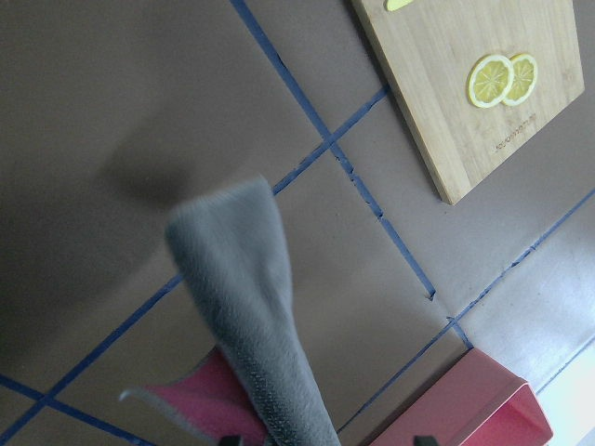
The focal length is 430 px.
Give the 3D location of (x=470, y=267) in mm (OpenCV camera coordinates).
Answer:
(257, 62, 643)

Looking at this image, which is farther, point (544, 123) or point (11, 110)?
point (544, 123)

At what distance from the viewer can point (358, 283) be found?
1.836 feet

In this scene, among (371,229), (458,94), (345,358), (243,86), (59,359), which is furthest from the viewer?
(345,358)

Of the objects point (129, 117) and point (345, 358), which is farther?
point (345, 358)

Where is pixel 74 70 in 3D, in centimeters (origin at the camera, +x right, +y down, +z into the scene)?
(-17.4, -12.1, 33.6)

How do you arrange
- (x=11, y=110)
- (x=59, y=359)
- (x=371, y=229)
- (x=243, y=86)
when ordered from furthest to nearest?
(x=371, y=229), (x=59, y=359), (x=243, y=86), (x=11, y=110)

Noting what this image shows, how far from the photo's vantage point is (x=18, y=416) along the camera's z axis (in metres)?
0.433

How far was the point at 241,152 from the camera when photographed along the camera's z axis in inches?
16.55

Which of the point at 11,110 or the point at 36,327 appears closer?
the point at 11,110

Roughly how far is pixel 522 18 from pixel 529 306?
1.606 ft

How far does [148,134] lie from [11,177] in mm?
113

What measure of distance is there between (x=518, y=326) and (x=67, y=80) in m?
0.771

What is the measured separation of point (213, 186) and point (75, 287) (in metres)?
0.160

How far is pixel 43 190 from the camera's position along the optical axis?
1.187 ft

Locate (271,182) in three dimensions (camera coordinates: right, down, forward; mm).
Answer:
(-28, -44, 447)

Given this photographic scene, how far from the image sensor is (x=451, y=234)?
23.40 inches

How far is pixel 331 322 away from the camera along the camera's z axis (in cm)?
56.9

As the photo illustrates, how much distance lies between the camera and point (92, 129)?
14.12 inches

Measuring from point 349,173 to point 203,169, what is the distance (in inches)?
6.43

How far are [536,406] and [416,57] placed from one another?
2.064 feet

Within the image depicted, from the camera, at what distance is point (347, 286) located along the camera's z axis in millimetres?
554

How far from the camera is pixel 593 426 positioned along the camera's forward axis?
1.124 m
